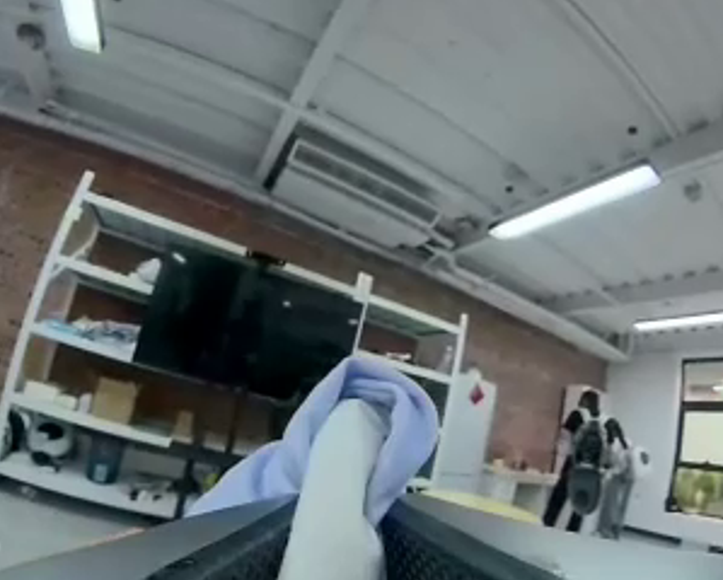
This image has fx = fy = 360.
the point at column 44, row 107 camera range - 7 feet
the point at column 168, row 146 depth value - 9 feet
the point at column 535, row 37 depth value - 5 feet
the point at column 64, row 523 camera depth - 5 feet
sensor-to-point at column 482, row 298 distance - 13 feet
the point at column 482, row 298 / the point at column 64, row 523 distance - 13 feet
